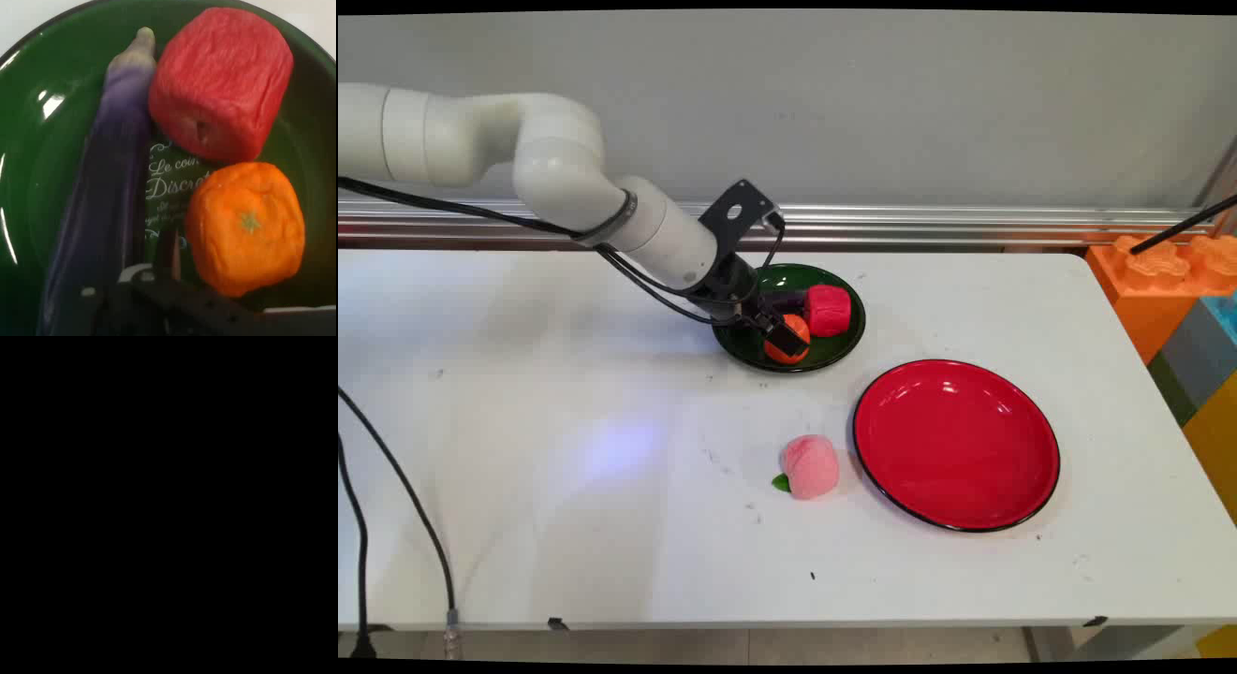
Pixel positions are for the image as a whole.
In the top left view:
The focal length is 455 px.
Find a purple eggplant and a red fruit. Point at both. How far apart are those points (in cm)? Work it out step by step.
Purple eggplant: at (102, 204), depth ≈ 20.9 cm
Red fruit: at (220, 80), depth ≈ 20.8 cm
Offset across the image ≈ 7.8 cm
Depth offset = 20.9 - 20.8 = 0.1 cm
Straight-line distance = √(offset across the image² + depth offset²) = √(7.8² + 0.1²) = 7.8 cm
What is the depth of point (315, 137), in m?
0.255
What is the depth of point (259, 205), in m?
0.204
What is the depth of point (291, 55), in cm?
22.8
